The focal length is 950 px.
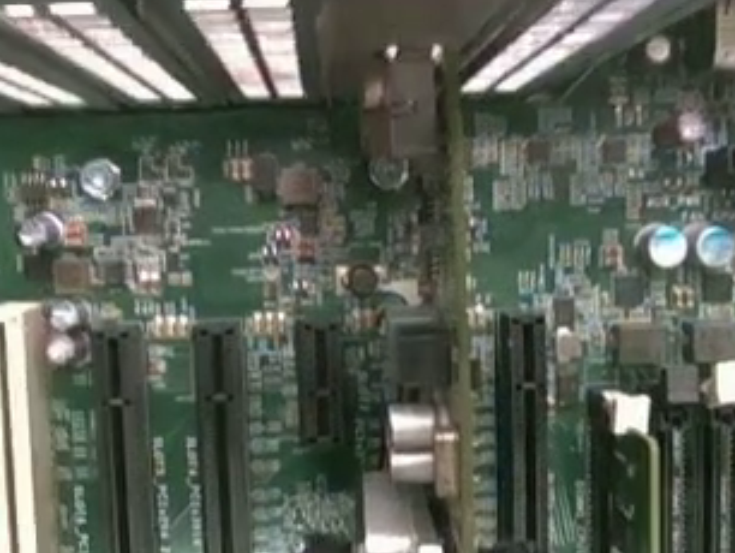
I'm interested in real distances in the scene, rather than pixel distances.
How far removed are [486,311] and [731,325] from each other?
50 mm

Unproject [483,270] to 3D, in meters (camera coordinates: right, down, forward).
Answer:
(0.024, -0.001, 0.197)

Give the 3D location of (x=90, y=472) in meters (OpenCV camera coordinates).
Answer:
(-0.058, 0.041, 0.196)

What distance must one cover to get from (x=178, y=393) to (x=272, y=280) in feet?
0.10

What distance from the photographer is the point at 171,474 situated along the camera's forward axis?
197 mm

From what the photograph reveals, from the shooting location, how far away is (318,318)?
0.20 metres

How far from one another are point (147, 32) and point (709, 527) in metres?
0.15

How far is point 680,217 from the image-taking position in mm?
198

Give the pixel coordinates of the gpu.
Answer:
(409, 494)

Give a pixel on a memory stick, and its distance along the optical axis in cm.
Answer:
(628, 518), 18.2 cm

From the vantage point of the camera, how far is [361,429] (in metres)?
0.20

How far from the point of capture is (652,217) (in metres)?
0.20

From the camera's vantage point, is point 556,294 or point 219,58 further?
point 556,294

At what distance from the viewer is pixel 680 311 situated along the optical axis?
199 mm

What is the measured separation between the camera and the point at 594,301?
0.20 meters

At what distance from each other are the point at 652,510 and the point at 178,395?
0.313 feet

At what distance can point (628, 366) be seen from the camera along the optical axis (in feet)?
0.65

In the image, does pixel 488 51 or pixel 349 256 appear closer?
pixel 488 51

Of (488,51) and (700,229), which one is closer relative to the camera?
(488,51)
